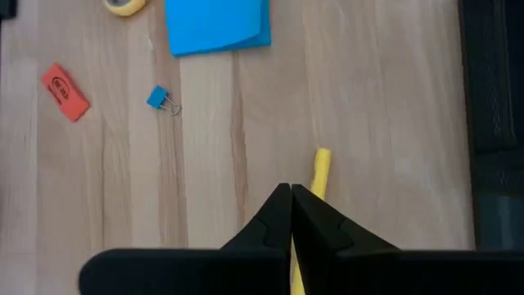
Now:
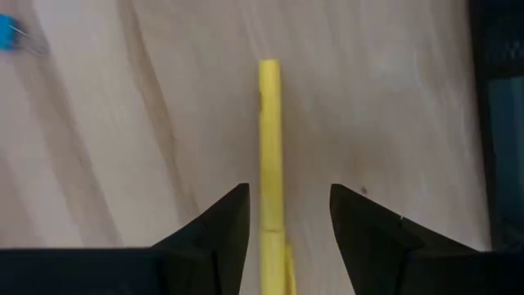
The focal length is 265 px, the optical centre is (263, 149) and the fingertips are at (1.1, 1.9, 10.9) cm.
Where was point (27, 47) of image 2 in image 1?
[169, 108]
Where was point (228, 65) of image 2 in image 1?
[296, 148]
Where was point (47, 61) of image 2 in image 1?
[177, 119]
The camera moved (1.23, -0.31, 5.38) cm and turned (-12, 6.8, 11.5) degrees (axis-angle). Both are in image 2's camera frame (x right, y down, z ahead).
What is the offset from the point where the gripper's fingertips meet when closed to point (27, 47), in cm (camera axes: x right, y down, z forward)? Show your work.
In image 1: (169, 108)
Lens distortion: small
Corrected for the turn = (169, 108) rotated by (12, -6.8, -11.5) degrees = (113, 70)
Parallax in x = 113 - 27 = 86 px
Pixels from centre = 113 - 263 = -150 px
Depth = (focal length * move right - pixels from centre * move ahead) / parallax = (265 * 1.23 - (-150) * 5.38) / 86 = (325.95 - (-807)) / 86 = 1132.95 / 86 = 13.2 cm
Right of the camera = (x - centre x) * depth / focal length = (27 - 263) * 13.2 / 265 = -11.8 cm
Down from the camera = (y - centre y) * depth / focal length = (47 - 149) * 13.2 / 265 = -5.1 cm
Offset = (right, down, depth) - fingertips = (-11.8, -5.1, 13.2) - (1.1, 1.9, 10.9) = (-12.9, -7.0, 2.3) cm
Between the fingers? no
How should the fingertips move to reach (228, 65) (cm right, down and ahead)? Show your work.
In image 1: (296, 148)
Lens distortion: small
Corrected for the turn = (296, 148) rotated by (12, -6.8, -11.5) degrees = (258, 89)
Parallax in x = 258 - 228 = 30 px
Pixels from centre = 258 - 263 = -5 px
Depth = (focal length * move right - pixels from centre * move ahead) / parallax = (265 * 1.23 - (-5) * 5.38) / 30 = (325.95 - (-26.9)) / 30 = 352.85 / 30 = 11.8 cm
Right of the camera = (x - centre x) * depth / focal length = (228 - 263) * 11.8 / 265 = -1.6 cm
Down from the camera = (y - centre y) * depth / focal length = (65 - 149) * 11.8 / 265 = -3.7 cm
Offset = (right, down, depth) - fingertips = (-1.6, -3.7, 11.8) - (1.1, 1.9, 10.9) = (-2.7, -5.6, 0.9) cm
Between the fingers? no
